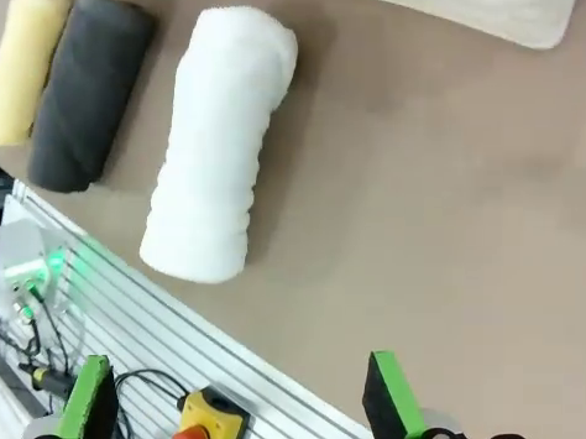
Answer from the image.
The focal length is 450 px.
[request] In the camera's image, would moving the white terry towel roll seen at (236, 67) straight to the left head it toward the pale yellow terry towel roll seen at (38, 8)?
[reply] yes
[request] To pass between the white terry towel roll seen at (236, 67) and the pale yellow terry towel roll seen at (38, 8) without going around either, which side of the white terry towel roll seen at (236, 67) should the fingers skim past, right or left?
[reply] left
